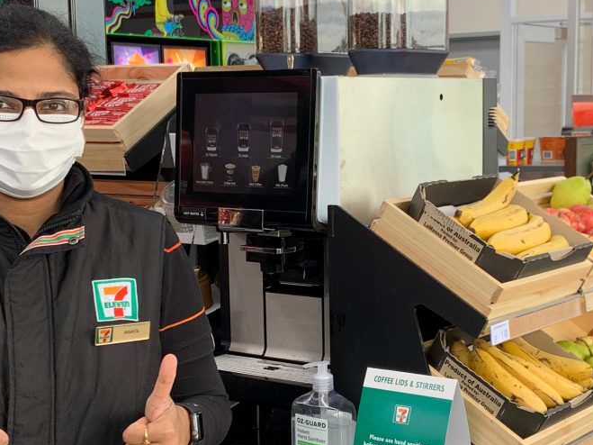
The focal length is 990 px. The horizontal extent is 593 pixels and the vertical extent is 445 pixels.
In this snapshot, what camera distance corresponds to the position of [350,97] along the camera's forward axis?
2.34 metres

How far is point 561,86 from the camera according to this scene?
39.4 feet

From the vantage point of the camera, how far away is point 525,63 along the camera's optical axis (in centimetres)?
1151

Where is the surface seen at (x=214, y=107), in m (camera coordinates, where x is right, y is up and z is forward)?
(-0.20, 0.28, 2.47)

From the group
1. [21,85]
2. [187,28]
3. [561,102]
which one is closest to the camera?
[21,85]

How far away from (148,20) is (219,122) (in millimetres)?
6389

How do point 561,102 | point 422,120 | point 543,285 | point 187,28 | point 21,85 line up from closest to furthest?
point 21,85 → point 543,285 → point 422,120 → point 187,28 → point 561,102

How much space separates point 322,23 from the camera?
2702 mm

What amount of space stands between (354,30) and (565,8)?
9.34 meters

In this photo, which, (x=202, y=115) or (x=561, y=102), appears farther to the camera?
(x=561, y=102)

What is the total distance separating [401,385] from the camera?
77.2 inches

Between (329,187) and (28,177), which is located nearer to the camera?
(28,177)

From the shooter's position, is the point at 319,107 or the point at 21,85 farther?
the point at 319,107

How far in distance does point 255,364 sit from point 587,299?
0.86 meters

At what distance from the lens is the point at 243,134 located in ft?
7.94

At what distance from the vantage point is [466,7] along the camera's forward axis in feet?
41.8

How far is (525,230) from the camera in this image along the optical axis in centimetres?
228

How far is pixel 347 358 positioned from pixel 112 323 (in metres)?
0.87

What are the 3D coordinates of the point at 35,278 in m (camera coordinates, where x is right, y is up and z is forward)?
(-0.41, -0.09, 1.58)

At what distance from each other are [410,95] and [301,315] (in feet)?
2.10

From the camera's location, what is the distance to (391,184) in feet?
8.25

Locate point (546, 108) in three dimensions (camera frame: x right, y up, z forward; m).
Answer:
(3.05, 1.39, 11.92)

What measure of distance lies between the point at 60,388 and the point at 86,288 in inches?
6.4
